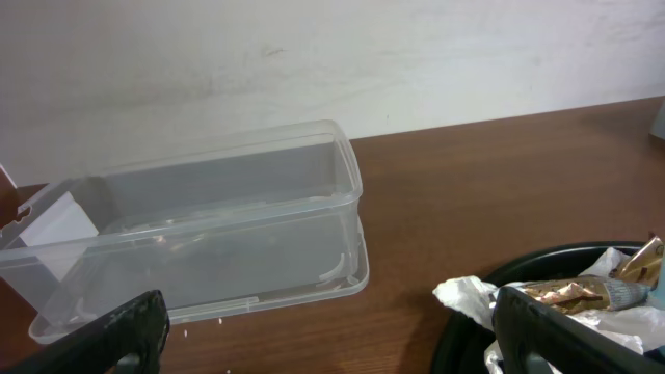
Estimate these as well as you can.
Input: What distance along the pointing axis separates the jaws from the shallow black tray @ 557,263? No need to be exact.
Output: 17 cm
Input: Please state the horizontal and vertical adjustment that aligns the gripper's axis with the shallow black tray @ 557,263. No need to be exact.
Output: Right: 20 cm / down: 12 cm
